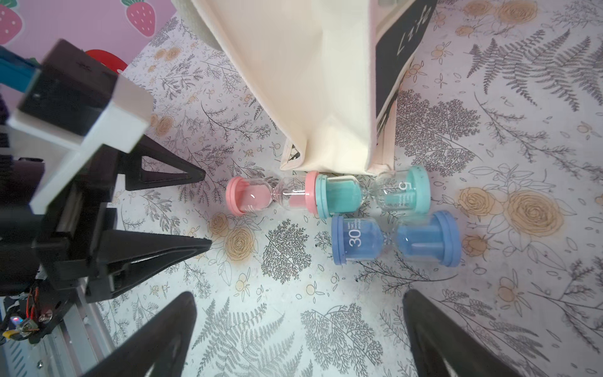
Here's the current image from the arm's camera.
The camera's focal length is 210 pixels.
Relative to the hand, does the canvas bag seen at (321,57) fall on the left or right?
A. right
B. left
A
If we only count the gripper's forward direction, how far is the canvas bag from the fingertips?
A. 0.11 m
B. 0.07 m
A
